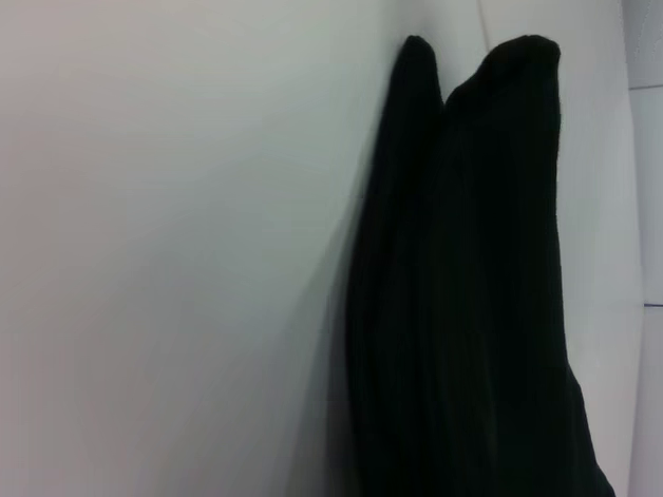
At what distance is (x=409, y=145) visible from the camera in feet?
0.69

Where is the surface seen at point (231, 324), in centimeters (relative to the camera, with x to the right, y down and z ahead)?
(-2.2, 1.7, 14.1)

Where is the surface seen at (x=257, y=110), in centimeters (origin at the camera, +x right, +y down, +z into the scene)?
(-1.7, -3.2, 15.0)

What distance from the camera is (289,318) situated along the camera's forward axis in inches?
6.35

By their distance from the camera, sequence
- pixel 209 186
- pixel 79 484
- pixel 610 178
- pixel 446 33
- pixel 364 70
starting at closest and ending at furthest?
pixel 79 484
pixel 209 186
pixel 364 70
pixel 446 33
pixel 610 178

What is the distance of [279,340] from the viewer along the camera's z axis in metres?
0.16

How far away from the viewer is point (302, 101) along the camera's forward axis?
0.17 metres

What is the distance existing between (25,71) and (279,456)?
0.10 metres

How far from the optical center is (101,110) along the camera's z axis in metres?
0.11

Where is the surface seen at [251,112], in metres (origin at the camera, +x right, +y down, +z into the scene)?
(-0.018, -0.031, 0.148)

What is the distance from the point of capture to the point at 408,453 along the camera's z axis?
0.19 m

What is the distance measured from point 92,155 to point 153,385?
0.04 m

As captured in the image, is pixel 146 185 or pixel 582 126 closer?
pixel 146 185

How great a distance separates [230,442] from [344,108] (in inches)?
3.88

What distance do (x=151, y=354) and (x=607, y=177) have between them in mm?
659

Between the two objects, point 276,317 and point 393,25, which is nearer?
point 276,317

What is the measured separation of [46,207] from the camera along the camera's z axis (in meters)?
0.10

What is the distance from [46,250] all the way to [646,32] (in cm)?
91.8

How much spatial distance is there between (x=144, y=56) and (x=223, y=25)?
2.6cm

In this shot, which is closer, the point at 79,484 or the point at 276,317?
the point at 79,484

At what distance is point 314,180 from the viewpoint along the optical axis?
6.77 inches

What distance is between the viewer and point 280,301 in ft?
0.52

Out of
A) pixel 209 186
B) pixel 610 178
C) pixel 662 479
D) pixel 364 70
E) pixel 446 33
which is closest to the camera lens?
pixel 209 186
